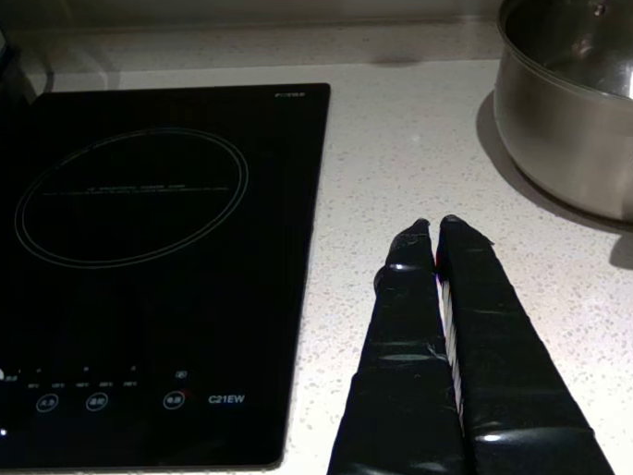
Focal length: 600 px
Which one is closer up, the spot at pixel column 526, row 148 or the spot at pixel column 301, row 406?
The closer one is the spot at pixel column 301, row 406.

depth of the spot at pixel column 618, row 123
I'd estimate 14.5 in.

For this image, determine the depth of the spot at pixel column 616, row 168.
It's roughly 15.3 in from the lens.

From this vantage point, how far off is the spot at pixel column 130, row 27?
I'd estimate 27.1 in.

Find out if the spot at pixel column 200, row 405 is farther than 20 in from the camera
Nope

